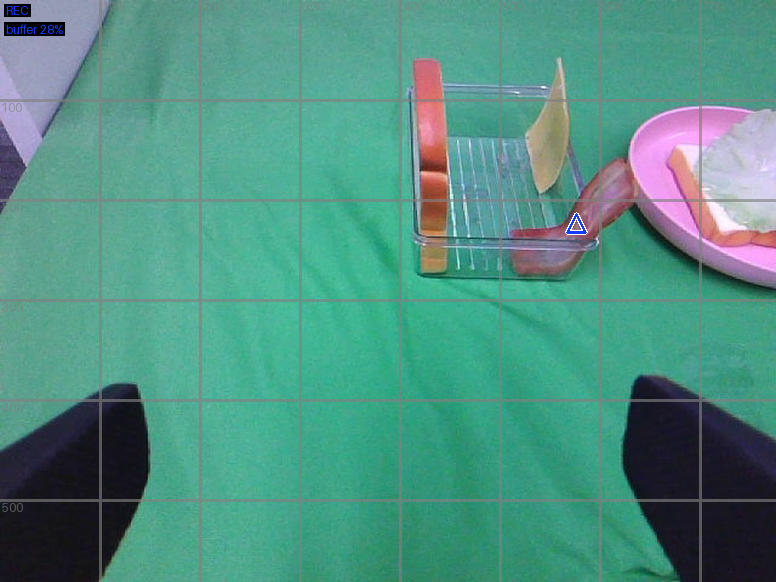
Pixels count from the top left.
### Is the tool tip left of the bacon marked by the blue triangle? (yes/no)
Yes

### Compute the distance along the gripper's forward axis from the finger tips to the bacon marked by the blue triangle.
~31.8 centimetres

